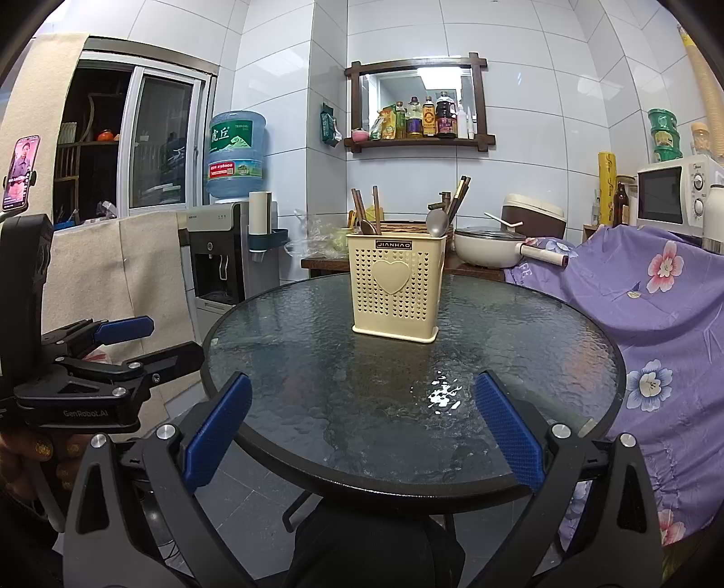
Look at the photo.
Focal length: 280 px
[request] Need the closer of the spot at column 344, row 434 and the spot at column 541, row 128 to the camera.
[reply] spot at column 344, row 434
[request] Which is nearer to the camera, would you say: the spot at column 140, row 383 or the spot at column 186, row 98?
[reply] spot at column 140, row 383
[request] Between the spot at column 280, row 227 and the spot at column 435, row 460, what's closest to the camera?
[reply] spot at column 435, row 460
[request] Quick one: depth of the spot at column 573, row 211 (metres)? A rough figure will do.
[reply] 1.05
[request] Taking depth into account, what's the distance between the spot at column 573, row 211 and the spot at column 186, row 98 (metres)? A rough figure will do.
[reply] 2.01
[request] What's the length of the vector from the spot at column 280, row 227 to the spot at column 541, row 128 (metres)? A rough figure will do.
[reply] 1.39
